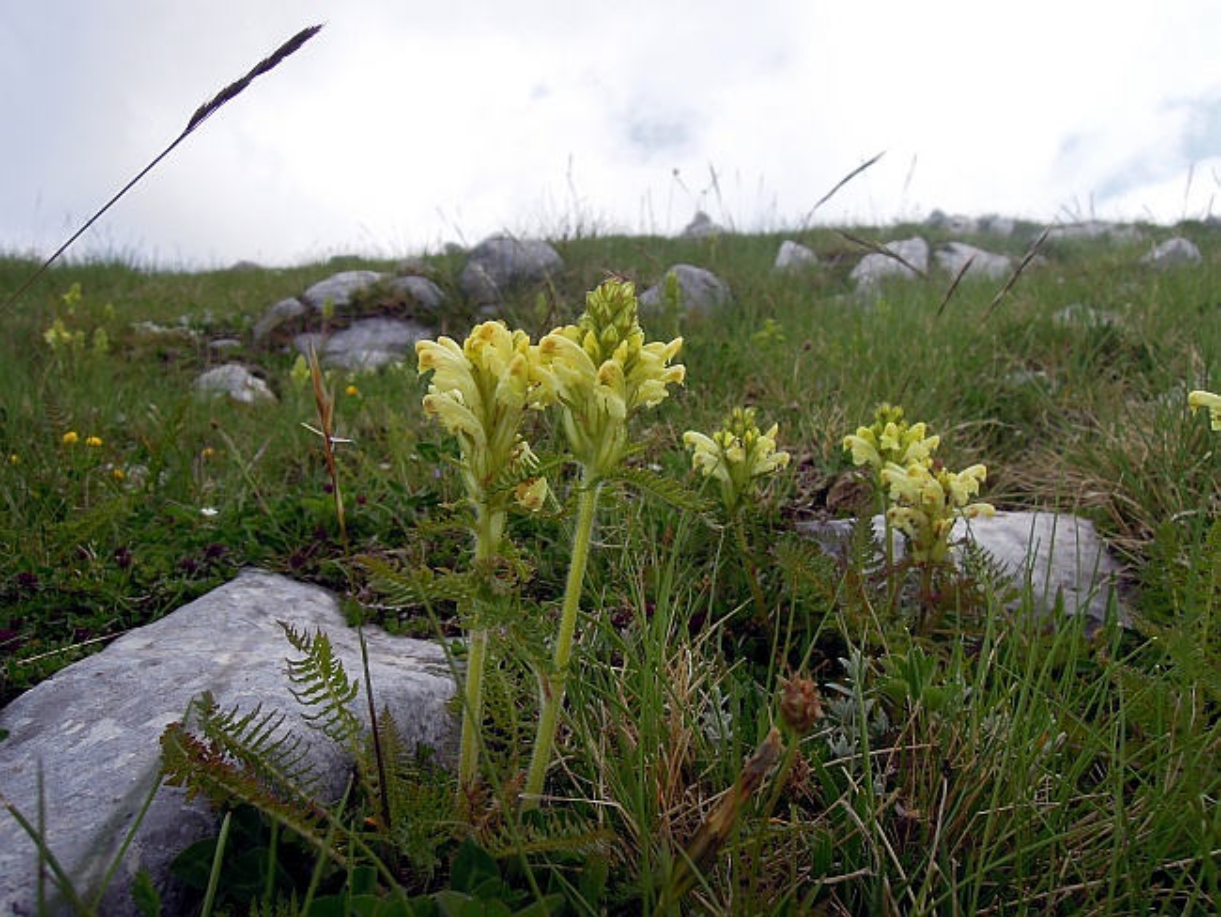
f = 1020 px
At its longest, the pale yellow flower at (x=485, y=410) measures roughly 6.4 cm.
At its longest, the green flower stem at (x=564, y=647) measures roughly 9.9 cm.
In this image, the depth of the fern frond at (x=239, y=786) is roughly 27.6 cm.
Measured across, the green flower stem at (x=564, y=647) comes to 0.5 cm.
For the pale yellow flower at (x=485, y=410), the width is 3.5 cm.
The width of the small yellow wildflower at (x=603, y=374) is 4.3 cm.
